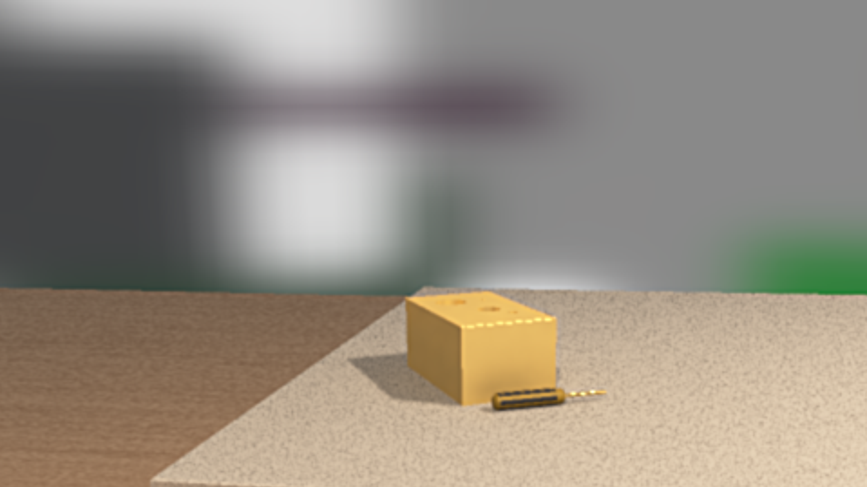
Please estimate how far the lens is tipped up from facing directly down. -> 83°.
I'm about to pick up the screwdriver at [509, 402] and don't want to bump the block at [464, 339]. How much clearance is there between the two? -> 19 mm.
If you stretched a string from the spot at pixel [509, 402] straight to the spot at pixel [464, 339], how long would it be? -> 75 mm.
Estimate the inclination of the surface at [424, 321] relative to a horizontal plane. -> 89°.
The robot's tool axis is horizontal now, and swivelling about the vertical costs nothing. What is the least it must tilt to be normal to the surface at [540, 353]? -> 0°.
